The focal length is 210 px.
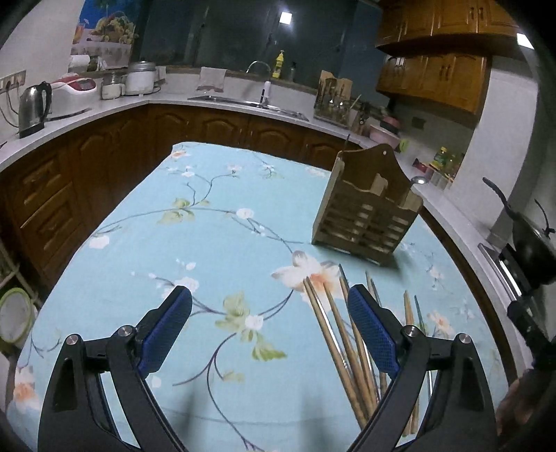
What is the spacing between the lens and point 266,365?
6.88 inches

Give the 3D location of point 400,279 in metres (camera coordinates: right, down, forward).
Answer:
(0.234, 0.089, 0.318)

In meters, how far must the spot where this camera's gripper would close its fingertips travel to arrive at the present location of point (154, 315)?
0.072

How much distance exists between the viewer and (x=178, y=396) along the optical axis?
130 millimetres

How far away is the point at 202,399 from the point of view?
0.134 meters

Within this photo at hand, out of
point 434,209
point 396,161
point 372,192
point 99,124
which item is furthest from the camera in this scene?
point 99,124

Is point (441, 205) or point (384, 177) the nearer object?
point (384, 177)

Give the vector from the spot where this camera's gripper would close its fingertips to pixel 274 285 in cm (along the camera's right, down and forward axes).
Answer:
(0.8, 3.6, 12.7)

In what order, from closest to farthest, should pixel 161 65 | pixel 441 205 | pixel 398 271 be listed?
pixel 398 271 → pixel 441 205 → pixel 161 65

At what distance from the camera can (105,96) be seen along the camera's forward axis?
1021 millimetres

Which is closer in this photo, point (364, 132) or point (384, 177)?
point (384, 177)

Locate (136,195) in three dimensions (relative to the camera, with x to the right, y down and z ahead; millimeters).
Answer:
(-237, -60, 333)

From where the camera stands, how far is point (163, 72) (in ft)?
4.409

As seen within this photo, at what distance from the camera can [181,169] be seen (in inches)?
17.45

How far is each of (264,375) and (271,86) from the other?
1.840 meters

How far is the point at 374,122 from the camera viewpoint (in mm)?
1534

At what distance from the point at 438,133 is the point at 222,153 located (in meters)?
1.492

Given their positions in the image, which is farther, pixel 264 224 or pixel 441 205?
pixel 441 205

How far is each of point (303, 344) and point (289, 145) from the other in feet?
4.116

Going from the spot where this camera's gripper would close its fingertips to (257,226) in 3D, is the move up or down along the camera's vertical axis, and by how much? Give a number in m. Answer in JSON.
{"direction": "up", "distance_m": 0.038}

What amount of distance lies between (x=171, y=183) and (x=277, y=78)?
1567mm

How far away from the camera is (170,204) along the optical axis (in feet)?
1.102

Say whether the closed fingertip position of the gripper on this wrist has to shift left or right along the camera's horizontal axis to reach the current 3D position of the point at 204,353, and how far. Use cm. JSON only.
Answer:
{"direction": "left", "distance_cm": 5.9}

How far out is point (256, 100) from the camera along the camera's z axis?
155.8 centimetres

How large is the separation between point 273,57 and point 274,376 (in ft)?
6.757

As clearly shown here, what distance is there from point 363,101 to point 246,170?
149.4 centimetres

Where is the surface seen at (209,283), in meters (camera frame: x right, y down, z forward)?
(-0.067, 0.064, 0.238)
